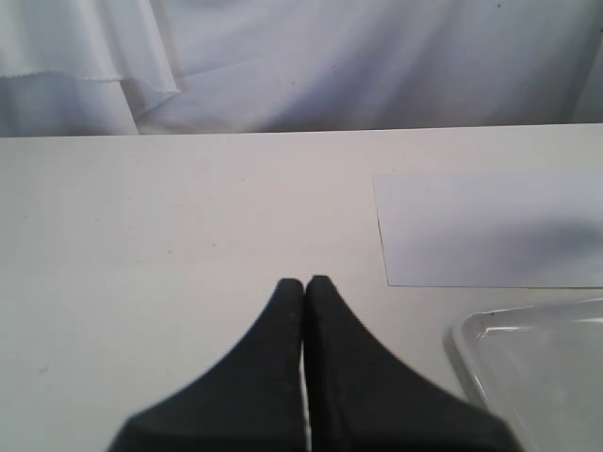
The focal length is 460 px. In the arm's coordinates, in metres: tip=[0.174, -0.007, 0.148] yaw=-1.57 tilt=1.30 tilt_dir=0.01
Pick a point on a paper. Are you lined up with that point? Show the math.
Paper: at (465, 230)
Going straight down, the gripper lands: below the picture
Gap right in the picture ≈ 0.165 m
Gap up in the picture ≈ 0.304 m
Picture right, in the arm's axes = (cos(yaw), sin(yaw)) = (cos(-1.57), sin(-1.57)) = (0.001, -1.000)
Picture up, in the arm's axes = (-sin(yaw), cos(yaw)) = (1.000, 0.001)
Move = gap right * picture right + gap up * picture up = 0.165 * (0.001, -1.000) + 0.304 * (1.000, 0.001) = (0.304, -0.165) m
Goal = tip + move = (0.174, -0.007) + (0.304, -0.165) = (0.478, -0.172) m
Length of the move = sqrt(0.304^2 + (-0.165)^2) = 0.346 m
Lined up (within 0.02 m)? 0.346 >= 0.02, so no
